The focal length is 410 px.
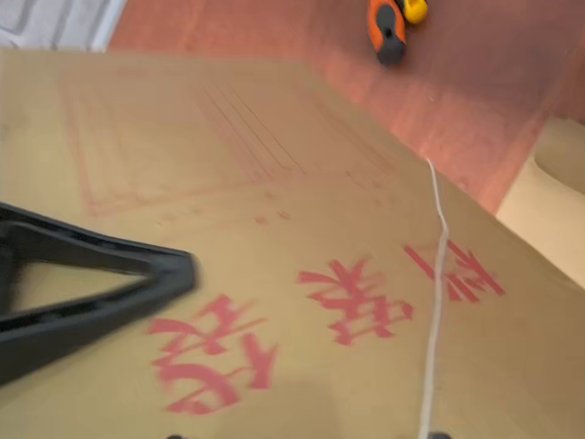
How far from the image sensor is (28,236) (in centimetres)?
15.9

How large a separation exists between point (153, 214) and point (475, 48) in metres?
0.31

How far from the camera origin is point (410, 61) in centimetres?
38.0

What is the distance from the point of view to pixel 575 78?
32.0 cm

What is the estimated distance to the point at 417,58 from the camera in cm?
37.8

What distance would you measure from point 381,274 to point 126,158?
5.33 inches

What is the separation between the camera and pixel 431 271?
181 millimetres

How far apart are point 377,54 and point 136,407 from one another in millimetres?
337

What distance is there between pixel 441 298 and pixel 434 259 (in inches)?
0.87

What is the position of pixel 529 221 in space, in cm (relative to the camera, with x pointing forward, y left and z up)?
(32.8, -19.5, -0.2)

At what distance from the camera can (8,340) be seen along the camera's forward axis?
0.13 m

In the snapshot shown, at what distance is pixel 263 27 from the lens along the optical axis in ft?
1.50

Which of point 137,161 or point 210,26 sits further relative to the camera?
point 210,26

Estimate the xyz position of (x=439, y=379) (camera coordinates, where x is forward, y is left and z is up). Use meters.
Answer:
(0.140, -0.052, -0.052)

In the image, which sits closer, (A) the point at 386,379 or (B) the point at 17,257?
(A) the point at 386,379

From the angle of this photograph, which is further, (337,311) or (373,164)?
(373,164)

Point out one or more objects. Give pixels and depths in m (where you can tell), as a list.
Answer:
- white string [437, 325]
- raised brown sheet [315, 249]: 0.181 m

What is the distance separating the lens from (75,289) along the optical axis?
6.21 inches
